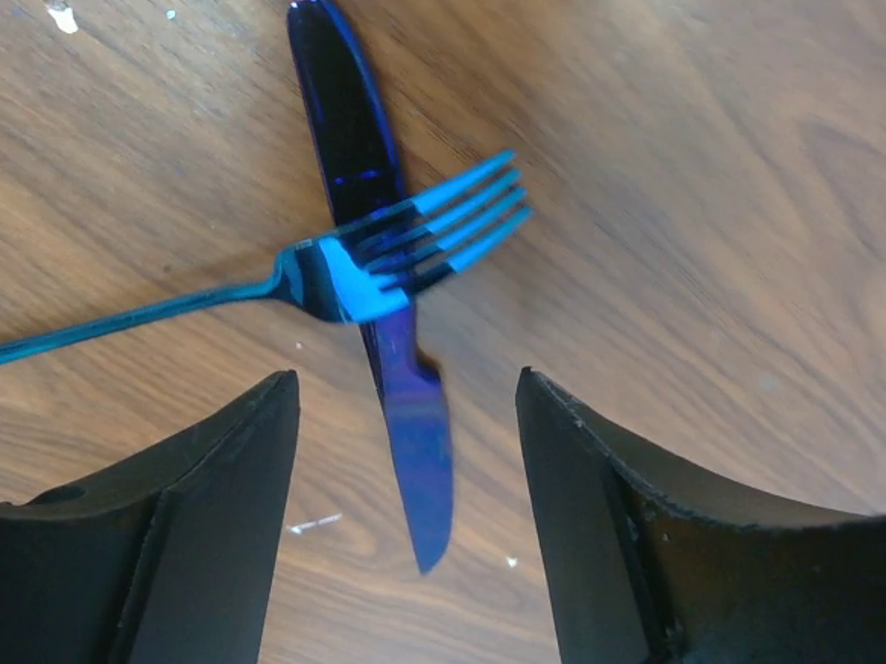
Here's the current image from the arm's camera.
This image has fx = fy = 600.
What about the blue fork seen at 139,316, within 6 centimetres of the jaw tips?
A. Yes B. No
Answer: B. No
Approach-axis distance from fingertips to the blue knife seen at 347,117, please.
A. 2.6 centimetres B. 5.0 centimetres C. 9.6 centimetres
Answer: A. 2.6 centimetres
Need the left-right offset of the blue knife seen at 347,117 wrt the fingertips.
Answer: 1.2 centimetres to the left
